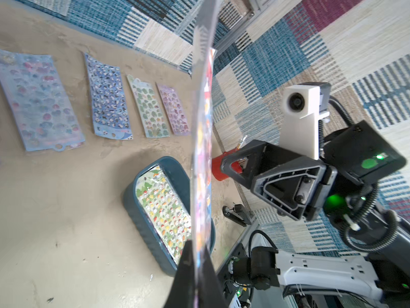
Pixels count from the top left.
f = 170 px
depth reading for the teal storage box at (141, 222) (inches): 13.8
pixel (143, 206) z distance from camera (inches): 15.1
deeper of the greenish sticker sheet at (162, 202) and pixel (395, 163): greenish sticker sheet at (162, 202)
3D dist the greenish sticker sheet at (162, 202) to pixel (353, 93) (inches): 26.7
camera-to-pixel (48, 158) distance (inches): 11.4
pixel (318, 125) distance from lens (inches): 8.5
